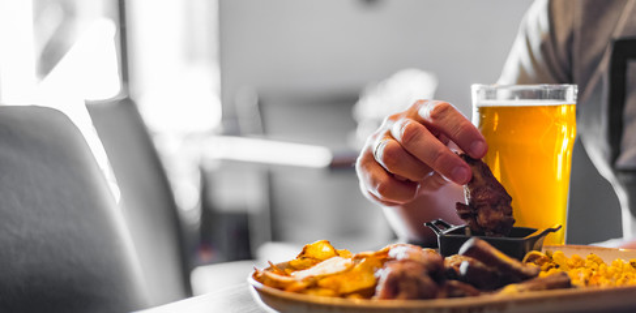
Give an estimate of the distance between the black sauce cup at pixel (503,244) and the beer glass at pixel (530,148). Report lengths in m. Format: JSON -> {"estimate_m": 0.216}
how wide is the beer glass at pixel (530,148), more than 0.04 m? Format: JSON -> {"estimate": true}
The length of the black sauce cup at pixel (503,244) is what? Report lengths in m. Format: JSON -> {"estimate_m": 0.100}
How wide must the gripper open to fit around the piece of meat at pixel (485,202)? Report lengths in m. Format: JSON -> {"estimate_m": 0.041}
